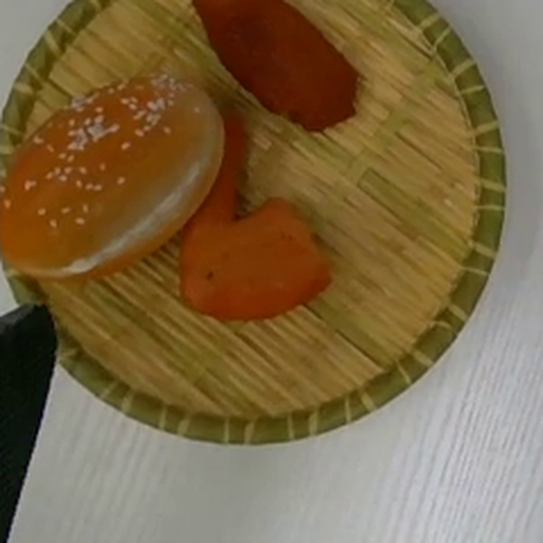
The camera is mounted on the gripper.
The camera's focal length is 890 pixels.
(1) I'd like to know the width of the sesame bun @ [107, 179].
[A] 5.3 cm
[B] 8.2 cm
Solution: [A]
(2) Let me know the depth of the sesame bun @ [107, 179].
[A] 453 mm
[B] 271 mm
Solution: [B]
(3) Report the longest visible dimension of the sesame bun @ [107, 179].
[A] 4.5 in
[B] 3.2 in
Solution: [B]
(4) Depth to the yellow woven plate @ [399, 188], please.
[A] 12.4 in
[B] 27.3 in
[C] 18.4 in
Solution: [A]
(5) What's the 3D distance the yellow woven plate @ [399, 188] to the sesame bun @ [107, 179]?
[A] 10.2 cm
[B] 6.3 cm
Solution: [A]
